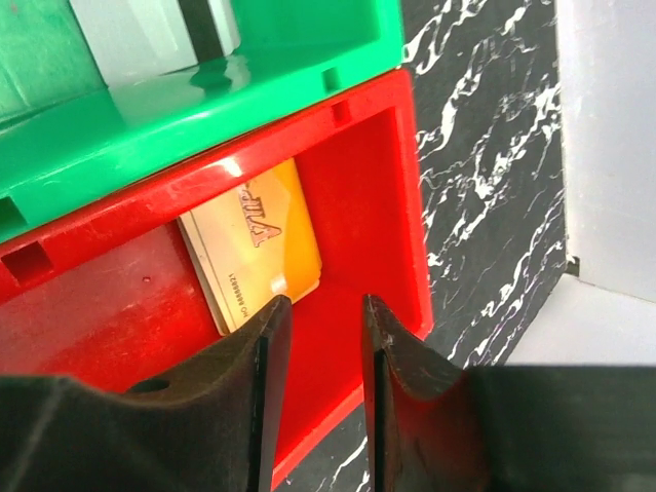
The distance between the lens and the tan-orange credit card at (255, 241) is 204 mm.
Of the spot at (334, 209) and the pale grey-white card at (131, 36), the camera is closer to the pale grey-white card at (131, 36).
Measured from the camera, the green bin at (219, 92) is 116 mm away.
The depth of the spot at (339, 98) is 134 mm.
